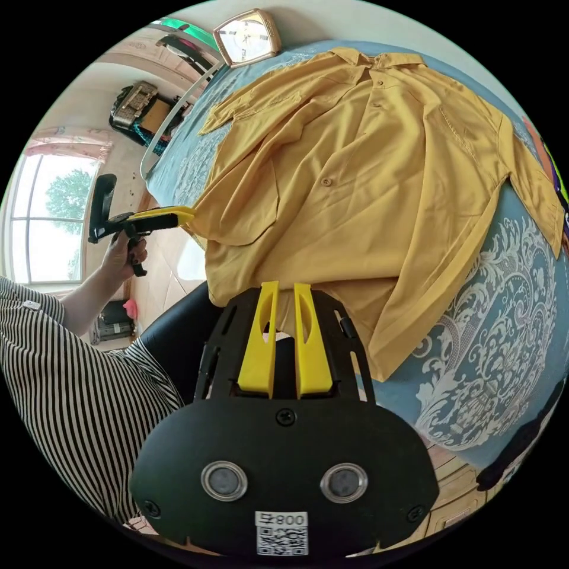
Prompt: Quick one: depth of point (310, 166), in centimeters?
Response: Point (310, 166) sits about 22cm away.

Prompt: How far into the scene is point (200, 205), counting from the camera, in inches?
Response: Roughly 12in.

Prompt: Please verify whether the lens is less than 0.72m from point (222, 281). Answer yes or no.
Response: yes

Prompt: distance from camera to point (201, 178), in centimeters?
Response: About 38cm.

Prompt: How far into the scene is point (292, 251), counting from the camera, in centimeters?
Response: Point (292, 251) sits about 25cm away.

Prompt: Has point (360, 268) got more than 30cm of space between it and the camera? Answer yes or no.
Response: no

